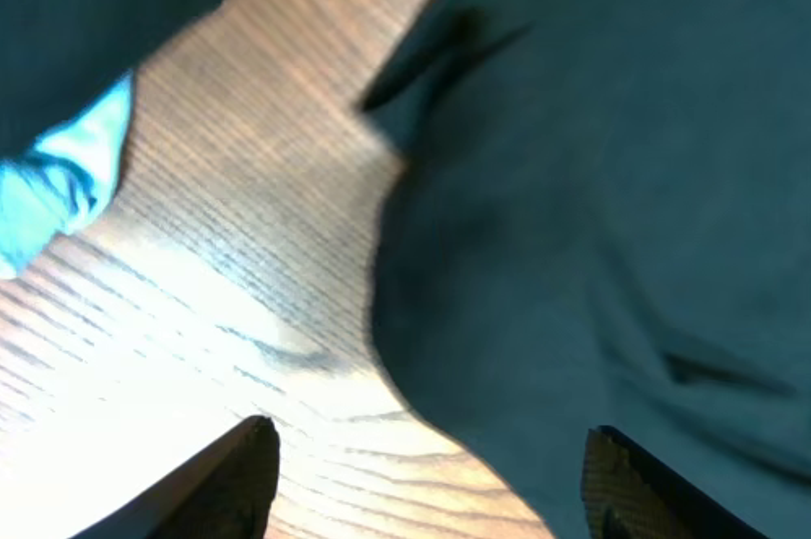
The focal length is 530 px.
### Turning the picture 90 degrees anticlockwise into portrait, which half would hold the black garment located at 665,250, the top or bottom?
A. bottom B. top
B. top

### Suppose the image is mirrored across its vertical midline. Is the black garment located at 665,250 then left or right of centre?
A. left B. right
A. left

